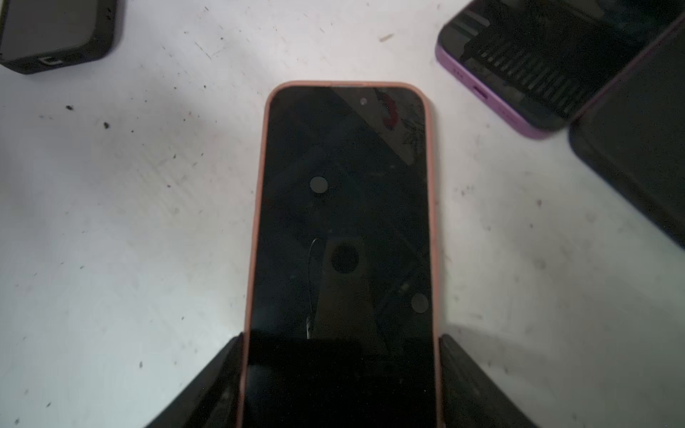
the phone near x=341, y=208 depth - 0.10 m.
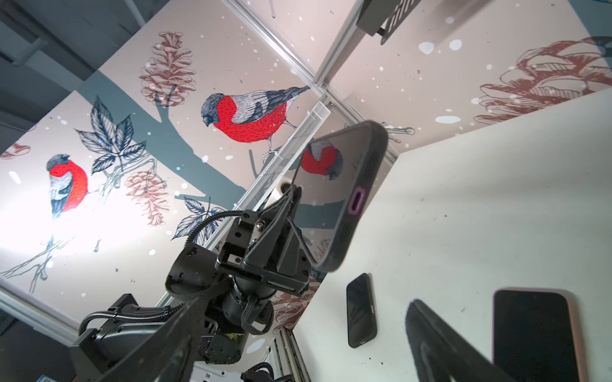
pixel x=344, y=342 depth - 0.48 m.
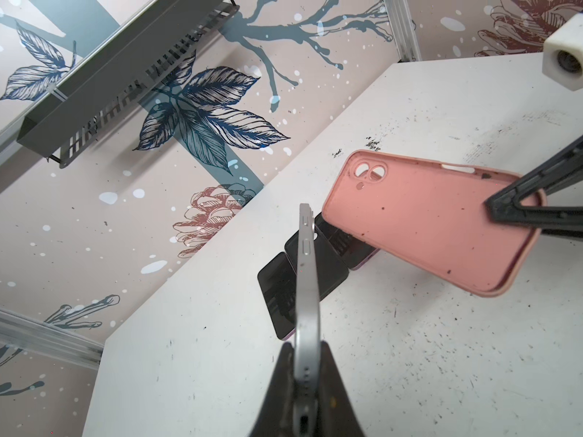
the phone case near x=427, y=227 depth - 0.17 m.
